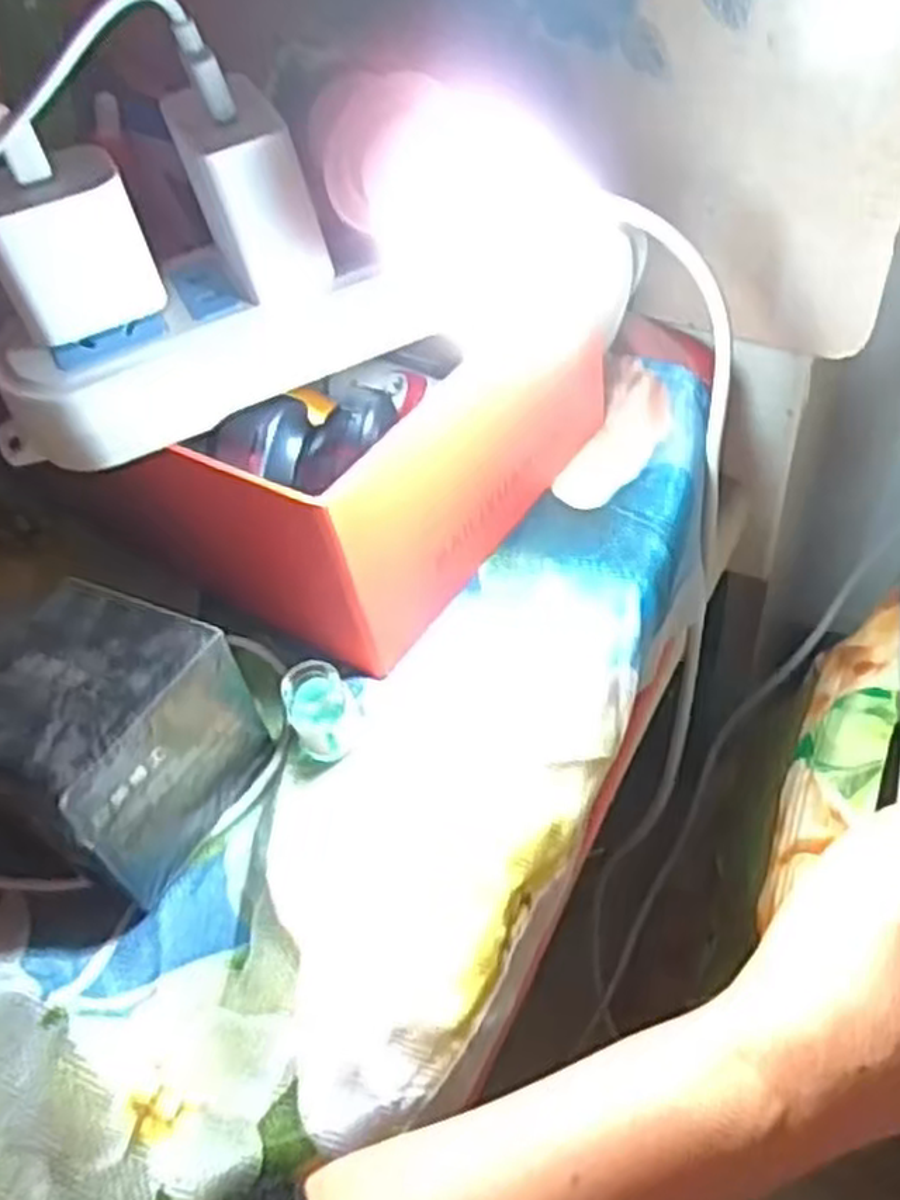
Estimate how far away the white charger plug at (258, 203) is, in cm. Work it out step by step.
Edges: (226, 77), (314, 294)
True span ≈ 6.9 cm
Span in pixels = √((314 - 226)² + (294 - 77)²) = 234 px
Focal length ≈ 1010 px
Depth = focal length · true span / span in pixels = 1010 · 6.9 / 234 = 29.8 cm
